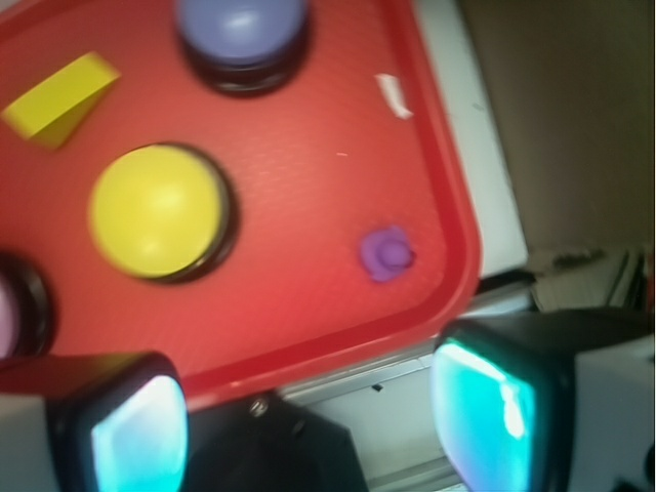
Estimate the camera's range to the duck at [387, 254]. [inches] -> It's roughly 8.0 inches from the lens.
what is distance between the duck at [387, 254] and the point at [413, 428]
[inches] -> Roughly 5.2 inches in a straight line.
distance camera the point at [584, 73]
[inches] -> The point at [584, 73] sits about 6.3 inches away.
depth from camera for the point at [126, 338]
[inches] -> 8.6 inches from the camera.
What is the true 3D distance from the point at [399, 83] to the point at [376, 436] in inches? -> About 9.7 inches.
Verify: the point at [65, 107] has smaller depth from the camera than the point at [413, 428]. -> yep
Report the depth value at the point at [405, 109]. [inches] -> 9.0 inches from the camera.
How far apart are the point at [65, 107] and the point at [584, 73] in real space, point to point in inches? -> It's about 11.8 inches.
